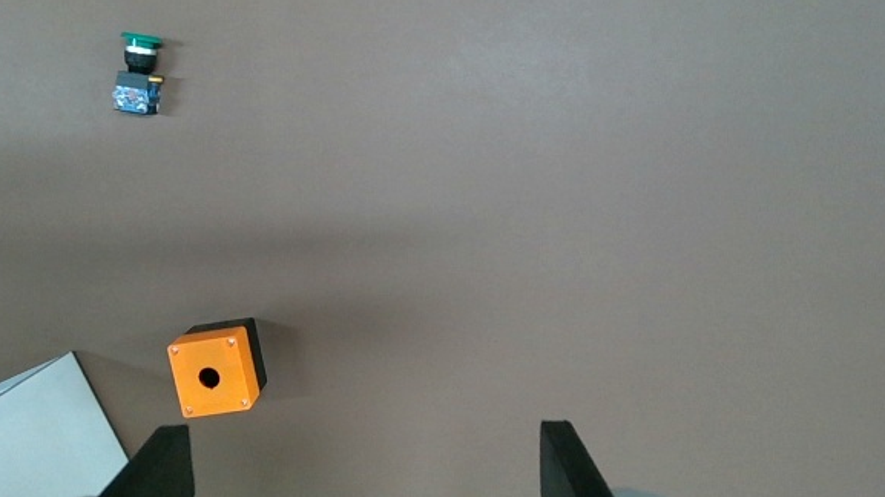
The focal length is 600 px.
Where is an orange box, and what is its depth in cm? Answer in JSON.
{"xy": [215, 361], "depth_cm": 58.6}
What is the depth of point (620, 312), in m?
0.62
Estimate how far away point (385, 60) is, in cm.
59.9
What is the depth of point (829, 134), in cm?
58.9
